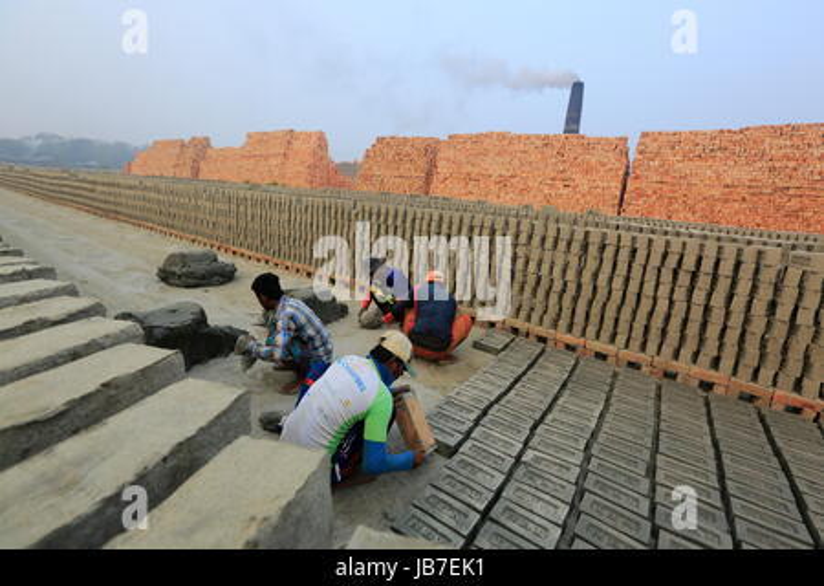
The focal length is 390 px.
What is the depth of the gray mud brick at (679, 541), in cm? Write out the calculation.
Edge pixels: (657, 546), (703, 548)
Actual size ≈ 27.7 cm
Apparent size = √((703 - 657)² + (548 - 546)²) = 46 px
Depth = focal length · actual size / apparent size = 390 · 27.7 / 46 = 234.8 cm
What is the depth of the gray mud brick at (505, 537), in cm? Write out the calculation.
Edge pixels: (473, 545), (539, 547)
Actual size ≈ 38.4 cm
Apparent size = √((539 - 473)² + (547 - 545)²) = 66 px
Depth = focal length · actual size / apparent size = 390 · 38.4 / 66 = 226.9 cm
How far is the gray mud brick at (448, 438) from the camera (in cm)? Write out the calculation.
Edge pixels: (432, 431), (469, 431)
Actual size ≈ 30.1 cm
Apparent size = 469 - 432 = 37 px
Depth = focal length · actual size / apparent size = 390 · 30.1 / 37 = 317.3 cm
